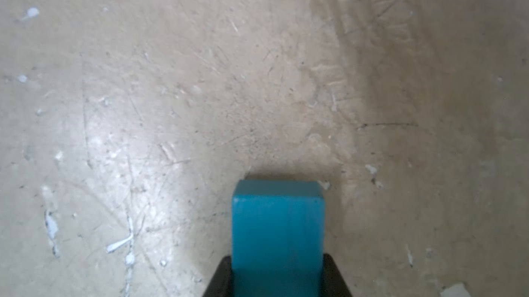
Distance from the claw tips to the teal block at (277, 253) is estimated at 1.8 cm.
